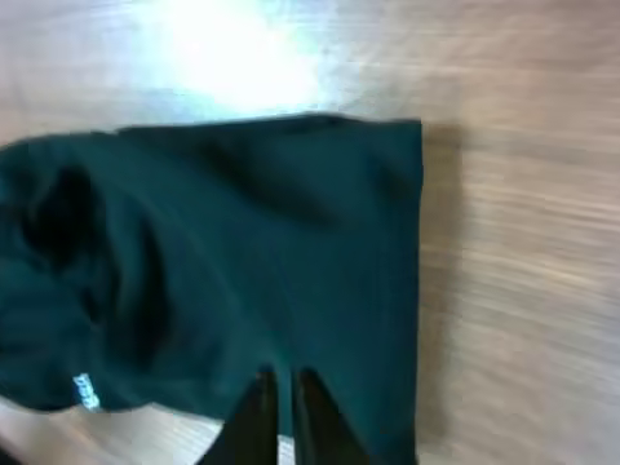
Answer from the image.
distance camera point [408, 355]
I need it in centimetres.
Answer:
~19.8 centimetres.
How far back from the lens is point [132, 412] in centimetres?
Answer:
~32.7 centimetres.
closer to camera: point [92, 70] or point [367, 88]?
Answer:
Point [367, 88].
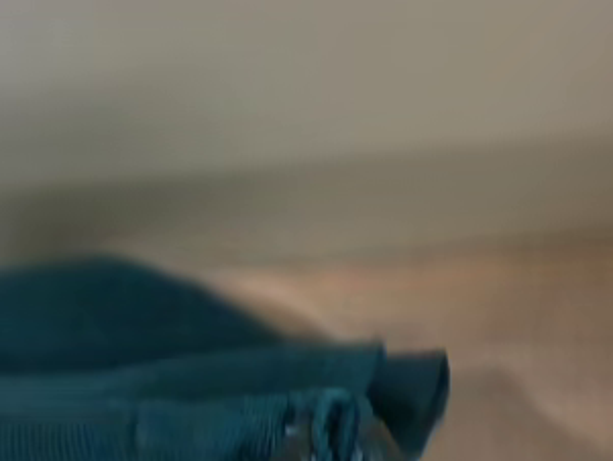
distance camera point [265, 62]
I need it in centimetres.
Answer:
~39.0 centimetres.
How far back from the lens is point [296, 233] in centimetres?
Answer:
~56.0 centimetres.
closer to camera: point [345, 184] or point [587, 117]?
Answer:
Point [587, 117].
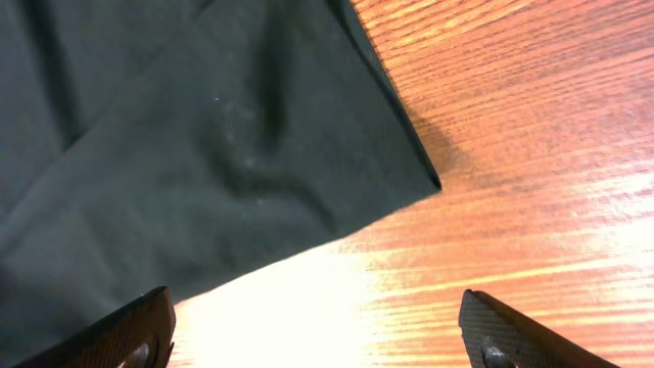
distance camera point [213, 121]
I need it in centimetres.
Answer:
~18.7 centimetres.
How far back from the lens is point [613, 305] in centimetres?
Answer:
~16.1 centimetres.
closer to camera: point [474, 258] or point [434, 82]?
Answer:
Point [434, 82].
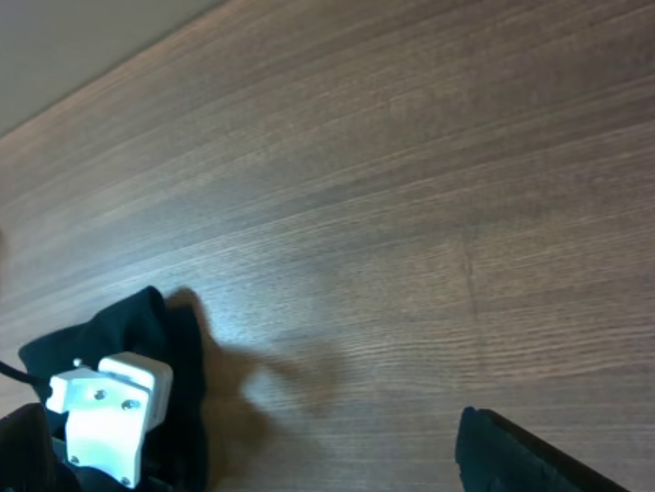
distance camera point [409, 147]
I need it in centimetres.
Answer:
~37.6 centimetres.
How far back from the lens is point [303, 214] in centimetres?
Answer:
~40.2 centimetres.
closer to camera: point [79, 398] or point [20, 491]?
Answer:
Point [20, 491].
